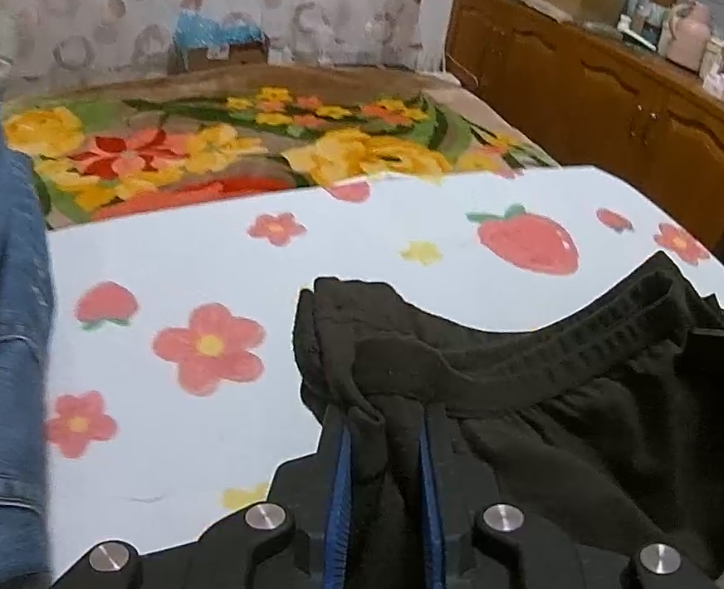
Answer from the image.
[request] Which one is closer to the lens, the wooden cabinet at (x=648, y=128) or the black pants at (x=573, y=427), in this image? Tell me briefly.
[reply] The black pants is the nearer one.
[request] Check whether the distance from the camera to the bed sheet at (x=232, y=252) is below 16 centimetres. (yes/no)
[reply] No
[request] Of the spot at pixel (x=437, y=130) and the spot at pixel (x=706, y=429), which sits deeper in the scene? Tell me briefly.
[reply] The farther one is the spot at pixel (x=437, y=130).
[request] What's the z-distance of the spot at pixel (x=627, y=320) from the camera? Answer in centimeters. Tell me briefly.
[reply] 17.9 centimetres from the camera.
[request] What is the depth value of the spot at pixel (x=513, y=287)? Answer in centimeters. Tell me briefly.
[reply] It's 29.5 centimetres away.
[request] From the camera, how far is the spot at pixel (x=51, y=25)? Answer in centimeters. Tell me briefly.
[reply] Maybe 138.7 centimetres.
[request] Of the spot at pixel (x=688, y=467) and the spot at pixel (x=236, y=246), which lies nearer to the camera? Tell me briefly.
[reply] The spot at pixel (x=688, y=467), I think.
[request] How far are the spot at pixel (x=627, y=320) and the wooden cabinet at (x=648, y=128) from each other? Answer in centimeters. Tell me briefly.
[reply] 137.7 centimetres or so.
